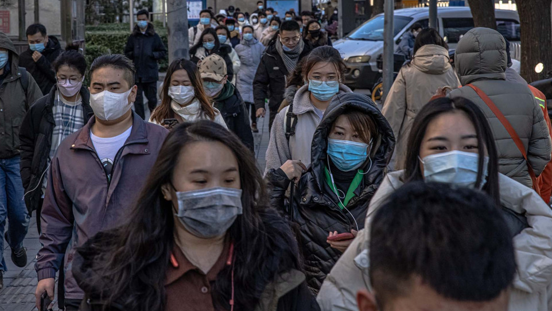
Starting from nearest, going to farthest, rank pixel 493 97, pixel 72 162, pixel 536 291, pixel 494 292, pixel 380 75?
pixel 494 292, pixel 536 291, pixel 72 162, pixel 493 97, pixel 380 75

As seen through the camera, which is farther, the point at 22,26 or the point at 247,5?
the point at 247,5

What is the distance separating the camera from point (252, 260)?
2.52 metres

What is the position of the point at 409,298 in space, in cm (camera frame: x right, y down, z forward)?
(24, 25, 143)

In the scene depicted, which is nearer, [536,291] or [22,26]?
[536,291]

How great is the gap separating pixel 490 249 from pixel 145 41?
41.6 feet

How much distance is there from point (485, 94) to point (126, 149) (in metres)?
2.25

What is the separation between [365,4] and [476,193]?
123 ft

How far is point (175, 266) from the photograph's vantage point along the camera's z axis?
2.50 meters

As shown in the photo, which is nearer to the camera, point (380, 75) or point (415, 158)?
point (415, 158)

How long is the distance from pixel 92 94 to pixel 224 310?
2.34 meters

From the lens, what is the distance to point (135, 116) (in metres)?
4.27

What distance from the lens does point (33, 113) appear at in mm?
5373

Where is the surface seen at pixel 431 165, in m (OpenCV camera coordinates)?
(0.54, 0.03, 2.79)

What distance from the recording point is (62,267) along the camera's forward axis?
445cm

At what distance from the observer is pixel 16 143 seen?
6.56 m

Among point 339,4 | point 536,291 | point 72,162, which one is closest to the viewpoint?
point 536,291

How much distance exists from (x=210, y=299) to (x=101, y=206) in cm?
149

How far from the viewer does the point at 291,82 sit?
665 centimetres

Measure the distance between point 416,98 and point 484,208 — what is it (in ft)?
19.3

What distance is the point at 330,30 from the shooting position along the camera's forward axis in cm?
3863

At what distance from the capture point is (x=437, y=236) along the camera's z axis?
1.45 m

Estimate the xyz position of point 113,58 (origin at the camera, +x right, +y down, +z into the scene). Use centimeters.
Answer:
(-91, -54, 451)
